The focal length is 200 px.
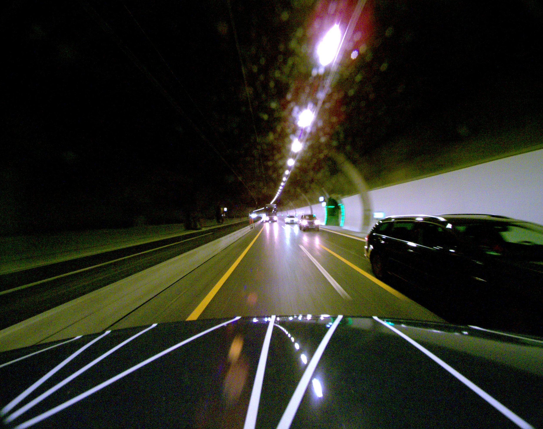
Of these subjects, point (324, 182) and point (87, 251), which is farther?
point (324, 182)

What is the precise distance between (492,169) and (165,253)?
1262 cm

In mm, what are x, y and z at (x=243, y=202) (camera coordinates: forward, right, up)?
(57970, -8093, 3681)

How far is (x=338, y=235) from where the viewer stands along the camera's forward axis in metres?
15.0

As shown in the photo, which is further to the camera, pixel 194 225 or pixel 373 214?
pixel 194 225

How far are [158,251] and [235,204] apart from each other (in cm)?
4047

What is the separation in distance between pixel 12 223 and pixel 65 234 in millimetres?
1882

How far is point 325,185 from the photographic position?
69.8 ft

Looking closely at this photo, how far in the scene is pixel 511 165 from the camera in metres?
5.45

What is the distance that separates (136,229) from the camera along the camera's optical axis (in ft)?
46.5

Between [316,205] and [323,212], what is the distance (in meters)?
3.53

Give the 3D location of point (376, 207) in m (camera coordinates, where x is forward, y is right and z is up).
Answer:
(13.22, 7.08, 0.46)

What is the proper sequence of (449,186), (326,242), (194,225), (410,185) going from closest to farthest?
1. (449,186)
2. (410,185)
3. (326,242)
4. (194,225)

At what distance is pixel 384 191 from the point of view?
38.5 feet

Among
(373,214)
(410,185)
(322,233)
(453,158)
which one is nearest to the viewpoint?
(453,158)

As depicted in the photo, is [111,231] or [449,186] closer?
[449,186]

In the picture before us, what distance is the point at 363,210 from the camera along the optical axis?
15249mm

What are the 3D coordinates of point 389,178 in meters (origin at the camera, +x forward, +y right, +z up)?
(10.87, 6.56, 1.96)

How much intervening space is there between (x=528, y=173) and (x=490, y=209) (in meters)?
1.42

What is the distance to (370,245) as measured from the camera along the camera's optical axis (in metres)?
4.79

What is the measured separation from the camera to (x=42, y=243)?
27.7ft

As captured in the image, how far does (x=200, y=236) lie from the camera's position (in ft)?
55.4

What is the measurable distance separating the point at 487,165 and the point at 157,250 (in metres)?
13.6
